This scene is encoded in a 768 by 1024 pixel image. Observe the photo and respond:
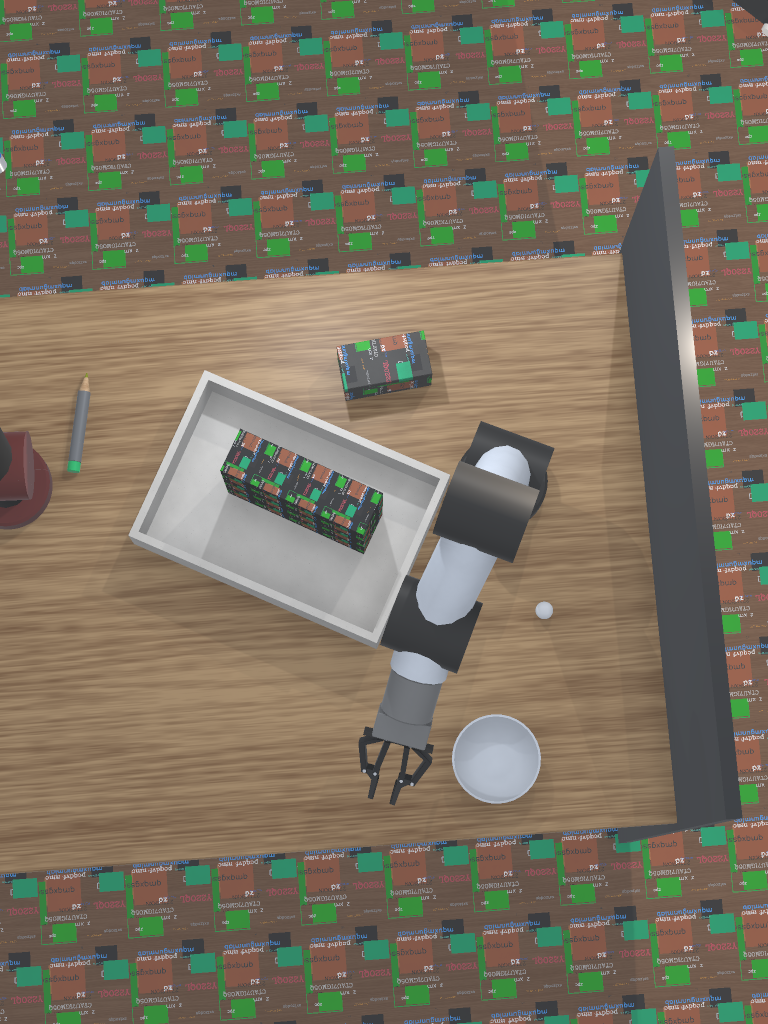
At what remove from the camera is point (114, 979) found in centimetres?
378.7

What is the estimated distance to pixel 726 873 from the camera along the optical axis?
3.821m

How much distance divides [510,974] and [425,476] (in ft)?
3.622

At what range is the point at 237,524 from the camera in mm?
3139

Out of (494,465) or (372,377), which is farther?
(372,377)

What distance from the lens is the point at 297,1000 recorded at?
12.406 ft

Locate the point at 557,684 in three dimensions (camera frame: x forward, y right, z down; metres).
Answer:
(3.103, 0.247, 0.245)

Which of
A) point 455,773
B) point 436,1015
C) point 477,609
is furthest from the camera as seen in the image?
point 436,1015

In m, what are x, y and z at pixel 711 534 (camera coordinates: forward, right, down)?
(2.704, 0.405, 0.028)

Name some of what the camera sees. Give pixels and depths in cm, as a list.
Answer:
- ball [544, 610]: 309.7 cm
- marker [79, 427]: 314.8 cm

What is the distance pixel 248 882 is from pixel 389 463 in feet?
3.356

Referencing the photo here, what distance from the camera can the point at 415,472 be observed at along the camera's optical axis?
3111mm

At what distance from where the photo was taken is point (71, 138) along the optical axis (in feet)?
13.291

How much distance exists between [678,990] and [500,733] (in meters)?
0.937

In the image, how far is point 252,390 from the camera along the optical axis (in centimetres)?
310.0

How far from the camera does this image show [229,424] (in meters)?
3.165

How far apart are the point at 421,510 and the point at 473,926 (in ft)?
3.233

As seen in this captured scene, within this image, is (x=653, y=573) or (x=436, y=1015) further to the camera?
(x=436, y=1015)
